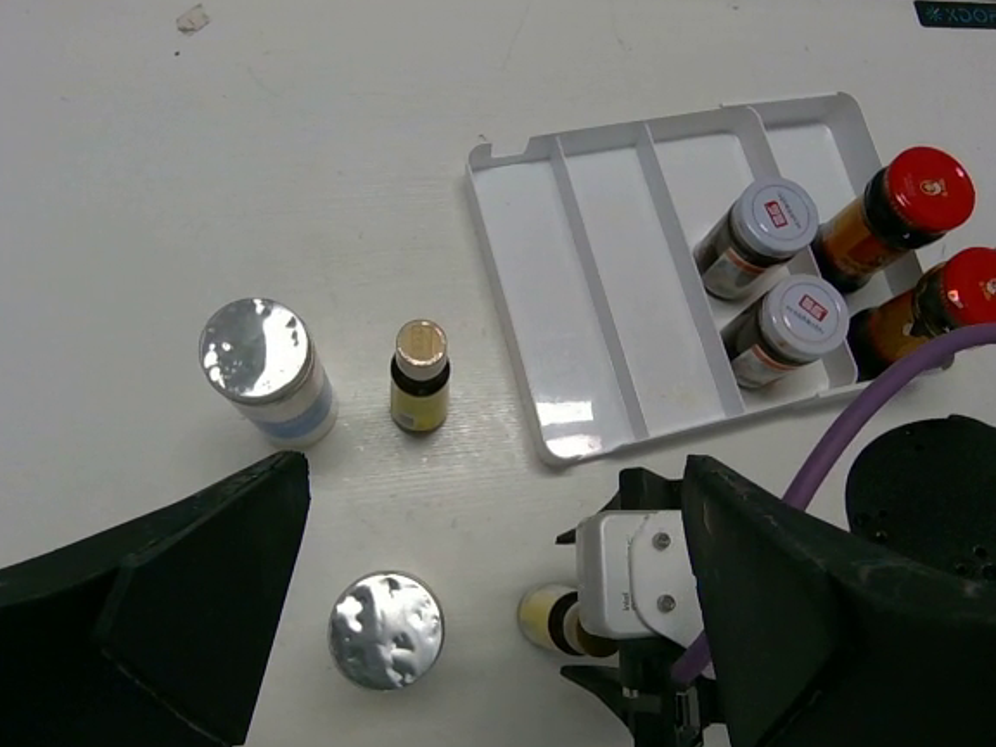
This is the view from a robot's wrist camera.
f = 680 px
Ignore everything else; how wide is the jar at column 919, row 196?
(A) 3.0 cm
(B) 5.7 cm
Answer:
B
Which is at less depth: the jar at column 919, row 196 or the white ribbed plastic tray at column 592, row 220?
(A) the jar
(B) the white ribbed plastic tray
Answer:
A
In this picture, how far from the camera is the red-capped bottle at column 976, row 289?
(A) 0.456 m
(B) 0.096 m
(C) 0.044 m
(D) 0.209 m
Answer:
A
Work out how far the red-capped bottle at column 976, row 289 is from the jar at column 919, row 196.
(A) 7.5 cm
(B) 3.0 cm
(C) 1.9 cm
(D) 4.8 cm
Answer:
A
